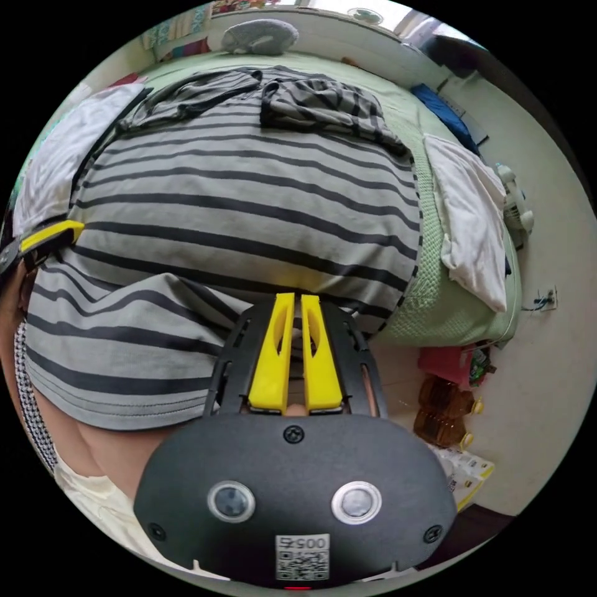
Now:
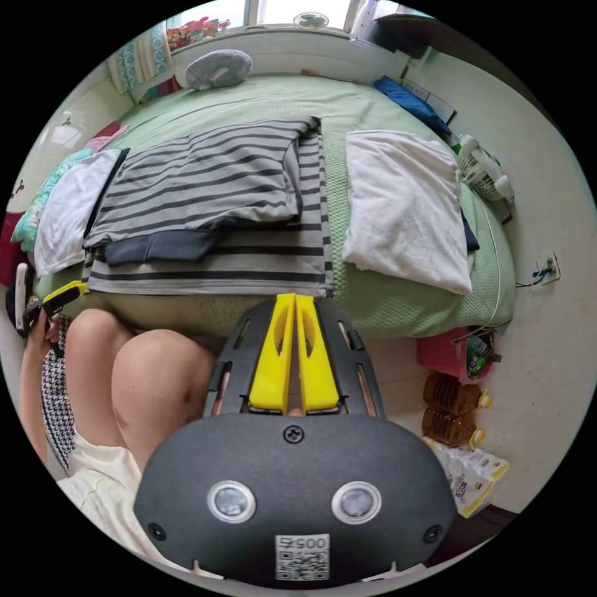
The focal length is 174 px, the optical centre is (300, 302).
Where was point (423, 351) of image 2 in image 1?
[425, 356]
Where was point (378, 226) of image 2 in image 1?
[474, 242]
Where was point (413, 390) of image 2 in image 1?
[411, 392]
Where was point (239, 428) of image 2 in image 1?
on the gripper
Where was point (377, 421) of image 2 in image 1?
on the gripper
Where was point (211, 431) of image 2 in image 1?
on the gripper
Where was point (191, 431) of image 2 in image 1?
on the gripper
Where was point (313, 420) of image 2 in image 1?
on the gripper
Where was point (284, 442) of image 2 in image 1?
on the gripper
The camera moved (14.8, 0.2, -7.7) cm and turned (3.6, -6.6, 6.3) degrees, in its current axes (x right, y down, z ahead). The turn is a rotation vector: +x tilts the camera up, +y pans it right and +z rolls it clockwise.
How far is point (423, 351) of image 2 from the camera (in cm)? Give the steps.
In image 1: (425, 356)
Lens distortion: too large to triangulate
Depth by eye: about 73.5 cm
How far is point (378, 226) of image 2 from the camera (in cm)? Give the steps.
In image 1: (474, 242)
Lens distortion: too large to triangulate
Depth by eye: about 22.0 cm
